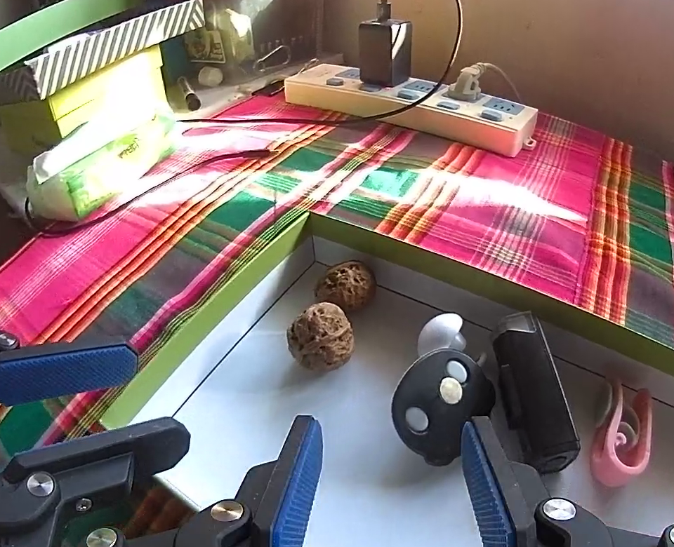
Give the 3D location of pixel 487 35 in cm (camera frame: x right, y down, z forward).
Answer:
(17.6, -30.4, 45.8)

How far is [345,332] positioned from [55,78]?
1.150 feet

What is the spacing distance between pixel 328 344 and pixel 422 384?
0.138 ft

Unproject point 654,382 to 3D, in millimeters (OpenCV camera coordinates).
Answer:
(146, 47, 155)

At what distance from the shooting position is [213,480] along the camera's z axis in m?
0.157

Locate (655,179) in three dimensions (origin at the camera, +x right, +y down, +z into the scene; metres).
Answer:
(0.293, -0.099, 0.319)

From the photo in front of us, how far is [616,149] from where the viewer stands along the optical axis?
35.5cm

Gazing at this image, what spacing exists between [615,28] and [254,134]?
0.410 meters

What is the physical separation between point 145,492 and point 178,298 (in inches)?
4.50

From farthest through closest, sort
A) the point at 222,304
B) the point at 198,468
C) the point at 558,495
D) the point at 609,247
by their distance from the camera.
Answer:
the point at 609,247 → the point at 222,304 → the point at 198,468 → the point at 558,495

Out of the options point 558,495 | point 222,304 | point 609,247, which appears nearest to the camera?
point 558,495

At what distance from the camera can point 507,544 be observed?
0.063 metres

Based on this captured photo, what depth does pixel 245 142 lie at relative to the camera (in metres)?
0.376

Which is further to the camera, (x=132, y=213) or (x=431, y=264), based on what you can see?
(x=132, y=213)

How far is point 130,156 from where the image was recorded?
0.329m

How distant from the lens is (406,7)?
1.620ft

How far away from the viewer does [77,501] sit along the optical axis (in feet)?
0.267

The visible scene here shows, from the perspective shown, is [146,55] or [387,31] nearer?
[387,31]

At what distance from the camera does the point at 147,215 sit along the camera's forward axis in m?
0.303

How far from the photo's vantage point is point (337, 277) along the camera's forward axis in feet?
0.664

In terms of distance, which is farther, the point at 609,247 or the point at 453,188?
the point at 453,188

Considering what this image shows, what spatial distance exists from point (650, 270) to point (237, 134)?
36.0cm

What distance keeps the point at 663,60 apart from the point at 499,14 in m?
0.203
